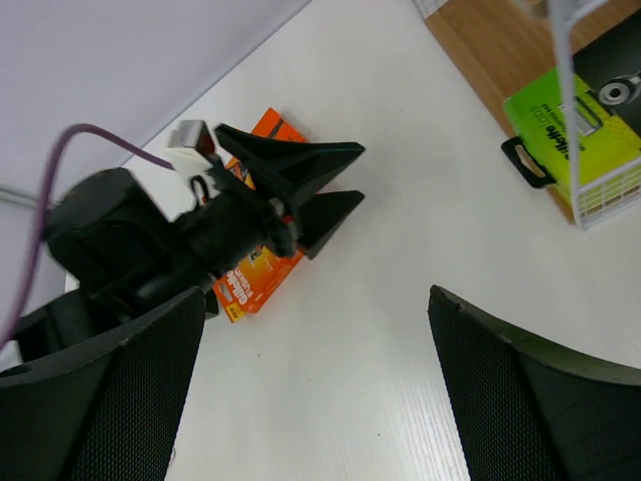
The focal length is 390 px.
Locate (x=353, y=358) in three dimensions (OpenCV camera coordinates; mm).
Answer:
(36, 123, 414)

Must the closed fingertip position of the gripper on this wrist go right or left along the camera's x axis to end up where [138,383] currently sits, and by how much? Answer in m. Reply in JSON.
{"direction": "left", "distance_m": 0.042}

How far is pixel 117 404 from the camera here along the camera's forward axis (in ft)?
0.28

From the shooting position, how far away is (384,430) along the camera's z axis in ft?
1.23

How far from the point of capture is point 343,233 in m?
0.46

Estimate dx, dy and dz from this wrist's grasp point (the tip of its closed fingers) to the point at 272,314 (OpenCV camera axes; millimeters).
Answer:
(-56, 71, 343)

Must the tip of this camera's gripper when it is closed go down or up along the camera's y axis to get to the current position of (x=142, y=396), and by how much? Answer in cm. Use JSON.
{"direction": "down", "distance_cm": 1.8}

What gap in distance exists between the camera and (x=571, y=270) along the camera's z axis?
0.32 meters

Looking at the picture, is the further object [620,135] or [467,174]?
[467,174]

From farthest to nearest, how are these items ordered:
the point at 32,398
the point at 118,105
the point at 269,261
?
the point at 118,105
the point at 269,261
the point at 32,398

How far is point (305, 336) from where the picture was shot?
45.6cm

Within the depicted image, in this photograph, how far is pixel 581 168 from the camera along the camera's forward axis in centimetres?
27.1

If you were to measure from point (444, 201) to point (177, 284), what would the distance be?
0.875 ft

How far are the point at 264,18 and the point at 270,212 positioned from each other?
1.623 ft

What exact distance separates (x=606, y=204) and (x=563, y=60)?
22.1 centimetres

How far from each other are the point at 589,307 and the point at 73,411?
35.1 centimetres

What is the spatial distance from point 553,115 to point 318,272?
281mm

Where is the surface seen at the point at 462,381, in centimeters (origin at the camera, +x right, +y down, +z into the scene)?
(4.2, 4.1, 11.4)

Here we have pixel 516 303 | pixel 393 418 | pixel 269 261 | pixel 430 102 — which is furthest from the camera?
pixel 269 261

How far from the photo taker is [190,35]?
648 mm

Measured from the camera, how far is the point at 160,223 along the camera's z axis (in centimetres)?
27.0

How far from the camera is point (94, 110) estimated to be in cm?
74.1

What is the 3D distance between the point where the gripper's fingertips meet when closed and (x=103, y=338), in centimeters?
7.3

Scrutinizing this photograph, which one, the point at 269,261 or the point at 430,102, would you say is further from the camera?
the point at 269,261

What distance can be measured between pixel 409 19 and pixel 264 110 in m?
0.24

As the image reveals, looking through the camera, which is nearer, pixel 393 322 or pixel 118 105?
pixel 393 322

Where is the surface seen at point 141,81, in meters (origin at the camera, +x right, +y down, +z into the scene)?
(-0.323, -0.291, 0.707)
